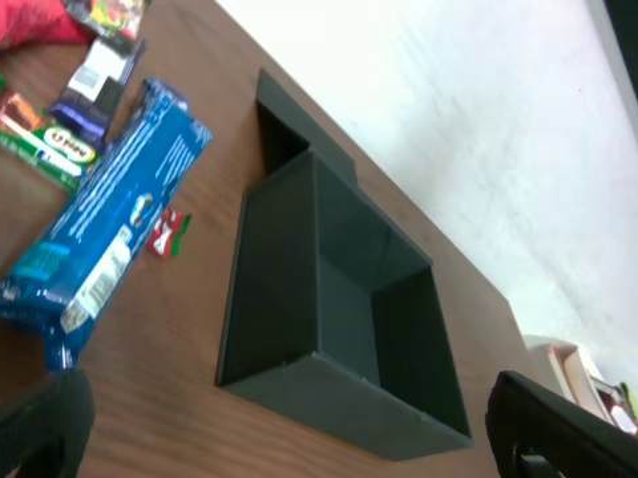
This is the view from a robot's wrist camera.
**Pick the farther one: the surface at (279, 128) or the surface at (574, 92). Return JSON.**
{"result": "surface at (574, 92)"}

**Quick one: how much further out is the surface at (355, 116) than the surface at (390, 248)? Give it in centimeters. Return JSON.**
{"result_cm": 26.0}

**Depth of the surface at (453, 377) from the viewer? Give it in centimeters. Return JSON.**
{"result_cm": 37.7}

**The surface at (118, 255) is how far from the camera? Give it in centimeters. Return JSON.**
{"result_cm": 19.7}

